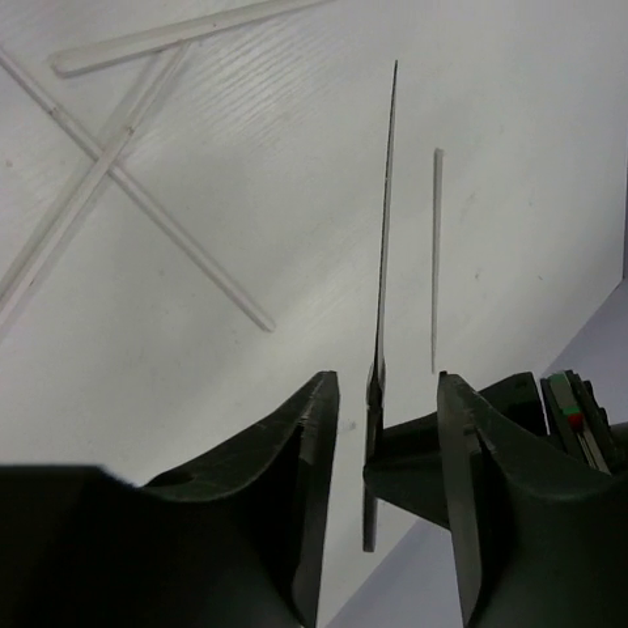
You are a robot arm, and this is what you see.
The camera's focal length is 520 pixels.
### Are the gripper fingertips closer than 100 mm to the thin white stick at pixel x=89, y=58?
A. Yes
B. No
B

